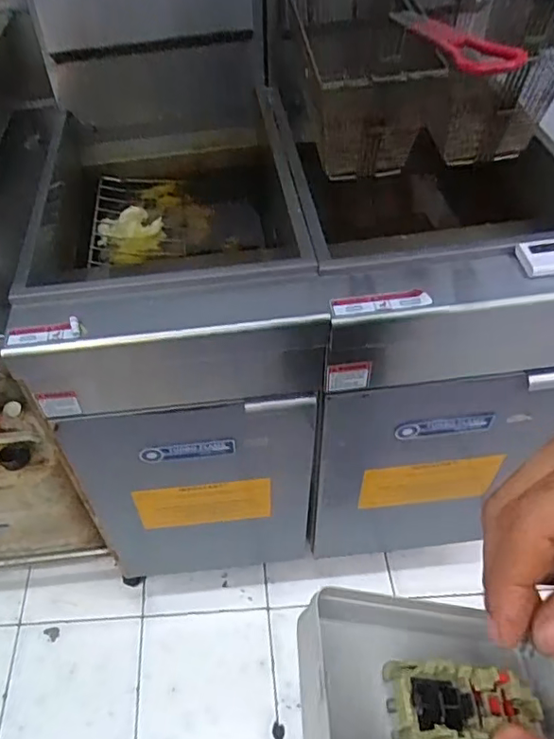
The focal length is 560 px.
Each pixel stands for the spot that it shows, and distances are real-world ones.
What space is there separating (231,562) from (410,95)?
909mm

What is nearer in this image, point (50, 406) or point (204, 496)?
point (50, 406)

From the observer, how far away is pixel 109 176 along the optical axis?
1129mm

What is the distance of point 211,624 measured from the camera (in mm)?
1244

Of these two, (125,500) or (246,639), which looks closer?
(125,500)

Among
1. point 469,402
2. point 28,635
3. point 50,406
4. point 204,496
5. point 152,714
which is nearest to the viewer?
point 50,406

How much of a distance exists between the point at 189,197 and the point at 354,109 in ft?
1.436

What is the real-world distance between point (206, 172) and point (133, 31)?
0.268 metres

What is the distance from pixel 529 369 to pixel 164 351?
50.4 centimetres

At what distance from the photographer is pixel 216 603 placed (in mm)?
1281

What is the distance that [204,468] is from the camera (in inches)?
35.19

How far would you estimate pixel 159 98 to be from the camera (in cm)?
111.6

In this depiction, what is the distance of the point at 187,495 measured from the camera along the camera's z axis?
0.952 m

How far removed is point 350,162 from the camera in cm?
89.3

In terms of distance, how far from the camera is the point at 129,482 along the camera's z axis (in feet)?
2.920

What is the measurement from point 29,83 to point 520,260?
1.063m

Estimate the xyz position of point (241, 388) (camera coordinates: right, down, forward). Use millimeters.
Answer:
(-50, 29, 769)

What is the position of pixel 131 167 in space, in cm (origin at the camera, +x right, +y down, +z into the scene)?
(-29.4, -40.1, 113.7)

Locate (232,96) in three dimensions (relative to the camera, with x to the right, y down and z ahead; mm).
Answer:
(-95, -544, 1174)

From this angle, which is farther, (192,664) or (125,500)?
(192,664)

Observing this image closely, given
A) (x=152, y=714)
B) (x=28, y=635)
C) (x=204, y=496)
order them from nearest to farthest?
(x=204, y=496) < (x=152, y=714) < (x=28, y=635)

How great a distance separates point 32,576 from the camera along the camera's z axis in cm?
132.4

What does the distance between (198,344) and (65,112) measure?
0.676 m
